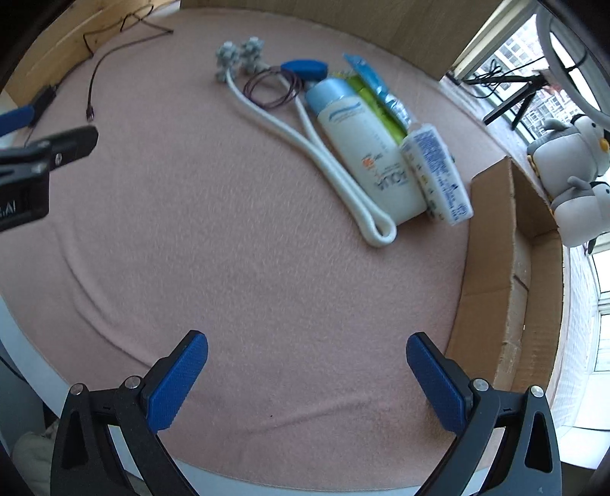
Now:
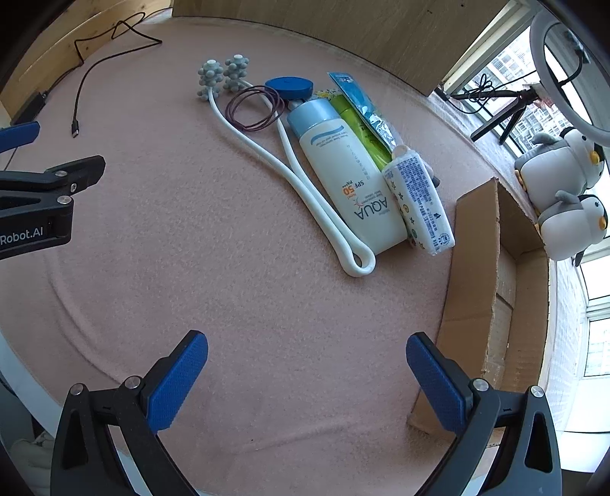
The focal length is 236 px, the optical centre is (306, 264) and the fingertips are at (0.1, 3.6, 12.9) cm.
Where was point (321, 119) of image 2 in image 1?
[338, 97]
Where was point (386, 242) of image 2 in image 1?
[406, 212]
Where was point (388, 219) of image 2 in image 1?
[407, 190]
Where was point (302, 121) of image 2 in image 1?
[319, 99]
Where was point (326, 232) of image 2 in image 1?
[346, 202]
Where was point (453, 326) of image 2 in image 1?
[473, 301]
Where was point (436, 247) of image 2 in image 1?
[455, 217]
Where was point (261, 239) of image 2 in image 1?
[282, 209]
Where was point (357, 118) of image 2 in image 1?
[372, 96]
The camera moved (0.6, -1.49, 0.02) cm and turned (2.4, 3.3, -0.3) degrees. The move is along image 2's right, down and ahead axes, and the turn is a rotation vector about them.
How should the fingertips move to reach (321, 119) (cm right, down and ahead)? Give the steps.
Match in image 1: (338, 97)
Lens distortion: too large to triangulate
Estimated depth ≈ 16.8 cm
Right of the camera ≈ 1.3 cm
Down from the camera ≈ -12.0 cm
Offset = (right, down, depth) − fingertips = (1.3, -12.0, 16.8) − (0.1, 3.6, 12.9) = (1.2, -15.6, 3.9) cm
Between the fingers? no
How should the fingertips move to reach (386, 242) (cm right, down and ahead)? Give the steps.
Match in image 1: (406, 212)
Lens distortion: too large to triangulate
Estimated depth ≈ 17.2 cm
Right of the camera ≈ 6.1 cm
Down from the camera ≈ -1.7 cm
Offset = (right, down, depth) − fingertips = (6.1, -1.7, 17.2) − (0.1, 3.6, 12.9) = (6.0, -5.3, 4.3) cm
Between the fingers? no
